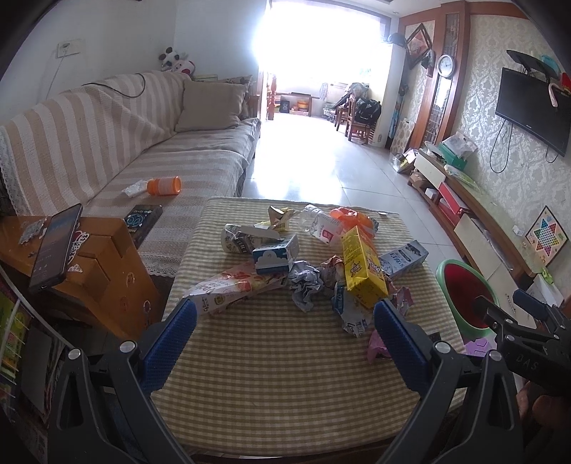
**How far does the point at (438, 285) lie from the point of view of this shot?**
40.2 centimetres

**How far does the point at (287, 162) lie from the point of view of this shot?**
193.9 centimetres

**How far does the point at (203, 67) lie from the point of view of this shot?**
141.6 centimetres

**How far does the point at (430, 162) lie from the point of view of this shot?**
152.7 centimetres

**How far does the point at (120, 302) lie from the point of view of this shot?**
22.8 centimetres

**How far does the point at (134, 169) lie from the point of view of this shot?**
80.6 centimetres

